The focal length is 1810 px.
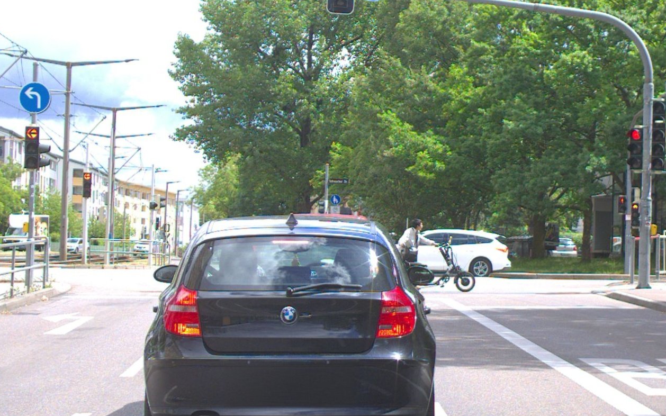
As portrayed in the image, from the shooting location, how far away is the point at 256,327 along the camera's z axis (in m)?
10.1

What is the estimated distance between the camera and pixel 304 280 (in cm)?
1069

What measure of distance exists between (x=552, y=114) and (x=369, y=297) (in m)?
52.9

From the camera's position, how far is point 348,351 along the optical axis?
32.6 feet

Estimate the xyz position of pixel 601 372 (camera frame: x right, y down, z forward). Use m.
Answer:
(2.53, 1.53, 17.00)

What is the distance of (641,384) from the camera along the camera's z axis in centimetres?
1587

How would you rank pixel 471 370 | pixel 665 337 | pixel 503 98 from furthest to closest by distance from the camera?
pixel 503 98
pixel 665 337
pixel 471 370

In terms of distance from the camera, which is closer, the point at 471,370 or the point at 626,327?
the point at 471,370

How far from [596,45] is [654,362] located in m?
44.7

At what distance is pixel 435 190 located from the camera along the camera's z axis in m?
76.7

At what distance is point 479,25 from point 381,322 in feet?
216

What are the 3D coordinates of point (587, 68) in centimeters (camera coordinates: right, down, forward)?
(877, -479, 6248)

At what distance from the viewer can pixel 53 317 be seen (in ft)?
82.8

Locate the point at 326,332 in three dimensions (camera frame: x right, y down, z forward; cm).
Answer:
(-4, 68, 1007)

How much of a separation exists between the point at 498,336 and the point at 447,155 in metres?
48.4

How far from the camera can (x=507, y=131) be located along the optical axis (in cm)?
6828

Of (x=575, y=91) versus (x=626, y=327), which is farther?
(x=575, y=91)

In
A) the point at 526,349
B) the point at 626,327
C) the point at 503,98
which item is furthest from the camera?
the point at 503,98

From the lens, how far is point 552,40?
66.9 metres

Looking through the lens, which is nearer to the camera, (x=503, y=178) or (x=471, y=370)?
(x=471, y=370)

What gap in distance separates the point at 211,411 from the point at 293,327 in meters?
0.65

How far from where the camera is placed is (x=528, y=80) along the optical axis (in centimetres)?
6412

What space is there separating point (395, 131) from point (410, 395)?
2655 inches
